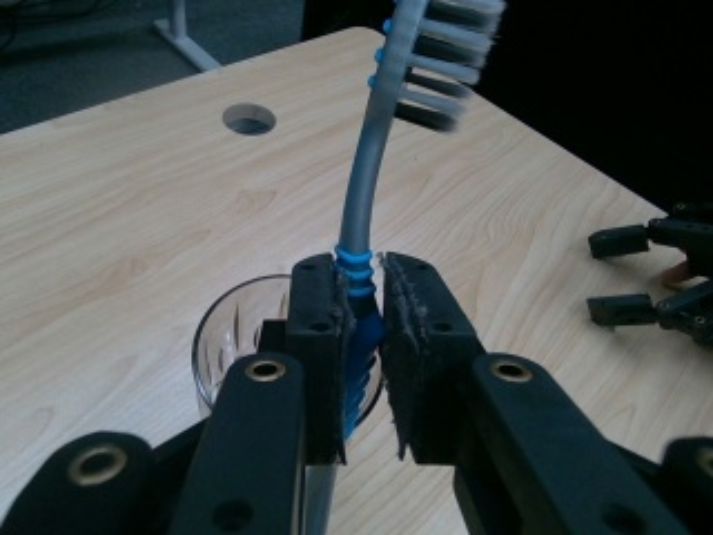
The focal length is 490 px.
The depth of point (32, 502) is 49 mm.
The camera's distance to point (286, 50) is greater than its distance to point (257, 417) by 466 mm.
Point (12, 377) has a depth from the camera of 252 mm.
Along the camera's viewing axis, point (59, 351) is 267 mm out.
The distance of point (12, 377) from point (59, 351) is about 27 mm.
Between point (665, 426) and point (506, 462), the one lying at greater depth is point (665, 426).
